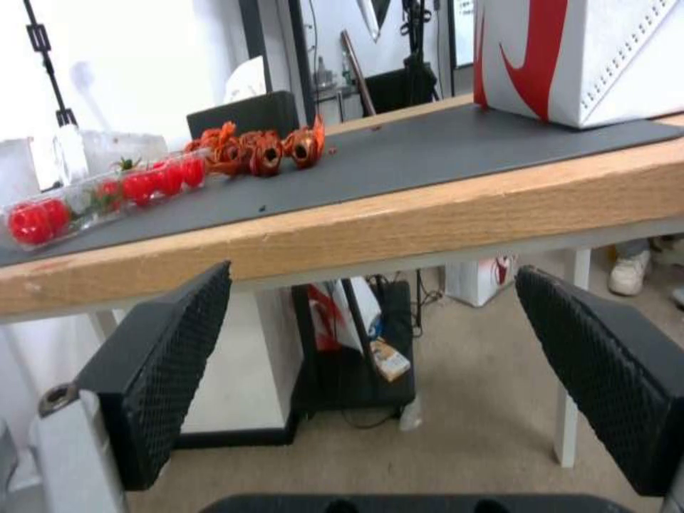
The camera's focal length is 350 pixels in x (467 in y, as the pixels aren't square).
Roughly how far is point (330,87) from point (509,117) in the actual scene, in centimetres? Tell me briefly.
Straight line: 162.1 cm.
Next, the distance between point (163,397) and point (184,474). Give it in centimetres. Tell me briefly.
Estimated: 126.7 cm.
quick q: point (184,474) under 54 cm from the cam?
no
Point (216,37) vs point (330,87): is the first one nearer the camera?
yes
Give me the depth of point (509,117). Give it in centimetres. Tell me briefly.
Its depth is about 34.3 cm.
Which sits further from the lens, point (434,167) or point (131,392)? Tell me briefly.
The farther one is point (434,167).
